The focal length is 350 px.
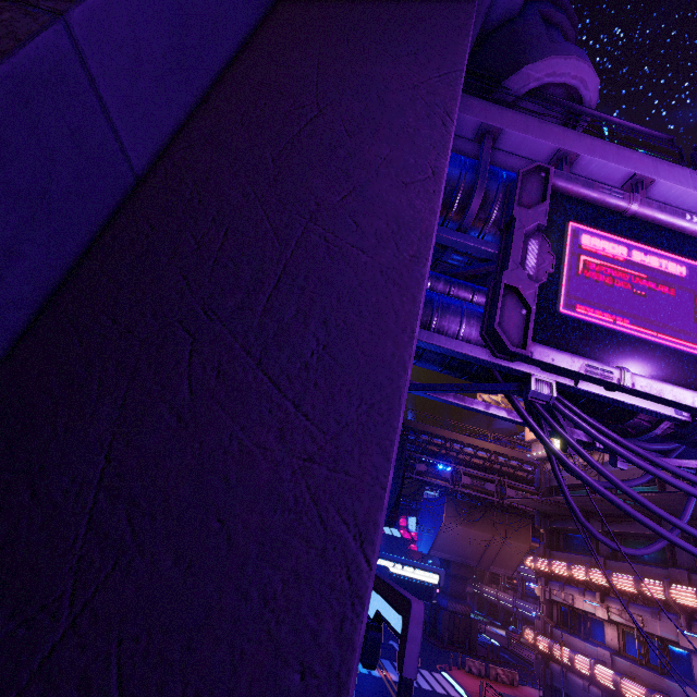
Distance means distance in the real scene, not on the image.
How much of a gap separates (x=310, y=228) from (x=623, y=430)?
6.74 metres

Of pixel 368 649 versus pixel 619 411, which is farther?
pixel 368 649

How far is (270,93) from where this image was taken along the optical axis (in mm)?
3939

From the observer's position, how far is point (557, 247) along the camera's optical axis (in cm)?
511

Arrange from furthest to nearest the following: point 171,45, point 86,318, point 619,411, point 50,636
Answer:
point 619,411, point 171,45, point 86,318, point 50,636

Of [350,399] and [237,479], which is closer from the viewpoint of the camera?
[237,479]

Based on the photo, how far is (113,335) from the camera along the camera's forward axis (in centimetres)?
252

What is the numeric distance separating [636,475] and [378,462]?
2642cm

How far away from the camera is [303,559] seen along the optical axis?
7.02ft

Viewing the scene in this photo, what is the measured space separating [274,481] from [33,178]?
244 cm

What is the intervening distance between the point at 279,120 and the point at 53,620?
4434 mm

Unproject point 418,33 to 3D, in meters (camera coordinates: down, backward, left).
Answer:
(-4.56, -5.04, -1.01)

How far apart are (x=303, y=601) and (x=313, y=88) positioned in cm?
499

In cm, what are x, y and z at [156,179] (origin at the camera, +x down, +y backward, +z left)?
(-154, -317, 175)

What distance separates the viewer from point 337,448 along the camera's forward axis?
245 cm

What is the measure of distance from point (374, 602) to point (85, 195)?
30.0 feet

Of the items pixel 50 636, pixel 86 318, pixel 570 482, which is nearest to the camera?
pixel 50 636

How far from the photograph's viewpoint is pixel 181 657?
1.87m

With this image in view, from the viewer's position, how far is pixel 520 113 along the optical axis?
6.66 meters

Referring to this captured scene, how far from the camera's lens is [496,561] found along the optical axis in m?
39.1

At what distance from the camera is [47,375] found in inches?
92.1

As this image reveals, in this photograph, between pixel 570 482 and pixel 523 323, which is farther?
pixel 570 482

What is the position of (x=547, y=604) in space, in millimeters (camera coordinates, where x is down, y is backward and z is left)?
(18318, -24891, -14195)
